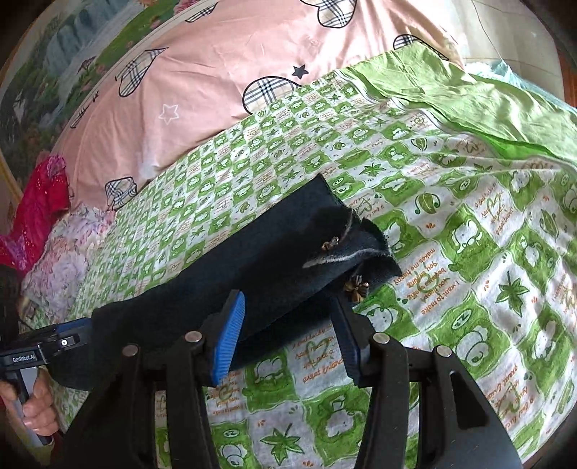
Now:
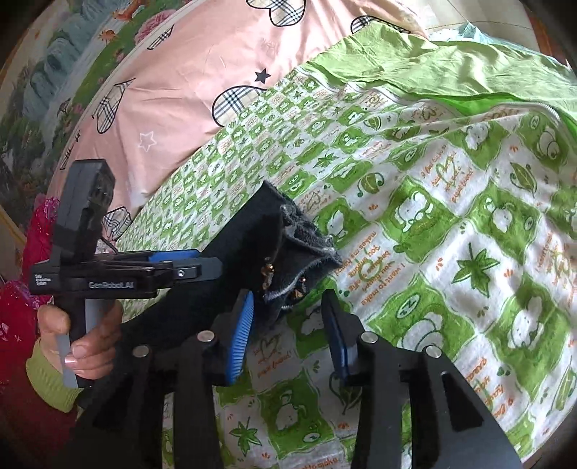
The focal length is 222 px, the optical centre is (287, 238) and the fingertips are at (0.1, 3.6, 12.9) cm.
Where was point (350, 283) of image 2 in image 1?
[409, 292]
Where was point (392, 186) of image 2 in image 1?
[449, 210]
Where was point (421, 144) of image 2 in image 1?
[472, 176]
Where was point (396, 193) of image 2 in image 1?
[453, 217]
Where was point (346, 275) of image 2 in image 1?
[404, 284]
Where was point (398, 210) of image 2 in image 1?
[455, 233]
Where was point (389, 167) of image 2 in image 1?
[444, 191]
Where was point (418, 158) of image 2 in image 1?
[472, 189]
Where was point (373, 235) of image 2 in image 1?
[432, 252]
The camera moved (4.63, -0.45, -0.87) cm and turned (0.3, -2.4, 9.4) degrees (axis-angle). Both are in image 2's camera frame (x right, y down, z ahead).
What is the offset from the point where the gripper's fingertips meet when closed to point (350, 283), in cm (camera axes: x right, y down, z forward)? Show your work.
Match in image 1: (409, 292)
Lens distortion: too large to triangulate
Depth ≈ 12.0 cm
Right of the camera ≈ 3.6 cm
Down from the camera ≈ 2.5 cm
From the fingertips = (right, down, depth) - fingertips = (3.6, 2.5, 12.0) - (0.1, 3.6, 12.9) = (3.5, -1.1, -0.9) cm
Is that point where the fingertips would close? maybe
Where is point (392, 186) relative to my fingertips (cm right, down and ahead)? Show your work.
Match in image 1: (449, 210)
Lens distortion: too large to triangulate
Depth ≈ 12.8 cm
Right of the camera ≈ 6.8 cm
Down from the camera ≈ -3.3 cm
From the fingertips = (right, down, depth) - fingertips = (6.8, -3.3, 12.8) - (0.1, 3.6, 12.9) = (6.7, -6.9, -0.1) cm
Is that point where the fingertips would close? no
